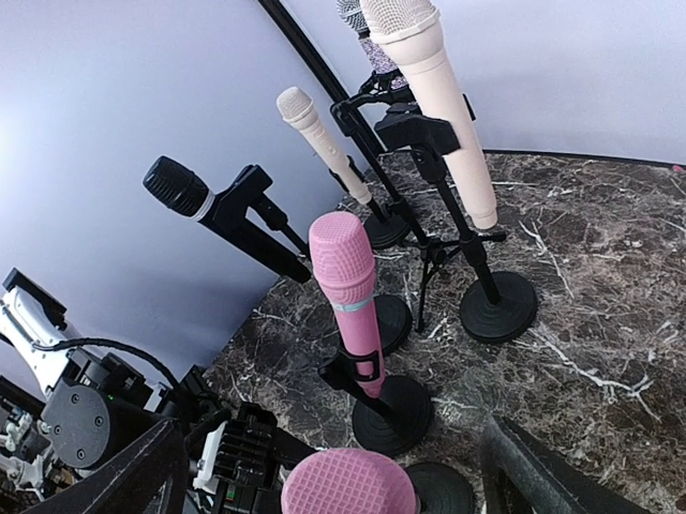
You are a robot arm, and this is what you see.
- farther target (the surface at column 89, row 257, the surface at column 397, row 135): The surface at column 89, row 257.
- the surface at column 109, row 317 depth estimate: 26 inches.
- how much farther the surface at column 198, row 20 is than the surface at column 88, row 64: 4 inches.
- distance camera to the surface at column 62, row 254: 23 inches.
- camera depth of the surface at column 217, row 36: 26 inches.
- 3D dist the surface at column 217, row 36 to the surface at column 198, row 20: 2 inches.
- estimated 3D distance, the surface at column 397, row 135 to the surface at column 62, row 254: 26 inches.
